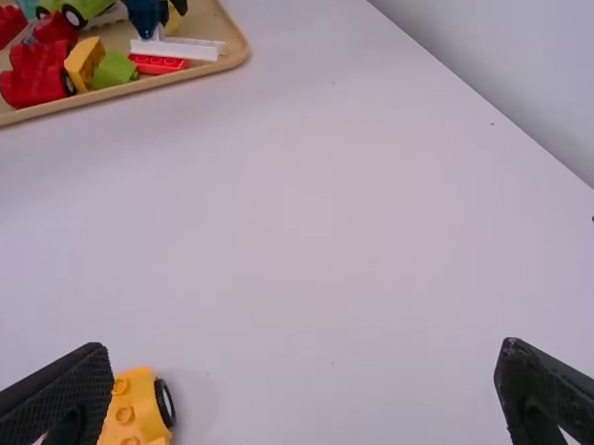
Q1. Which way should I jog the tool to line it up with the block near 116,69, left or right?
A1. Pretty sure it's left.

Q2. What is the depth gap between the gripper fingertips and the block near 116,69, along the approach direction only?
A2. 14.1 in in the pointing direction.

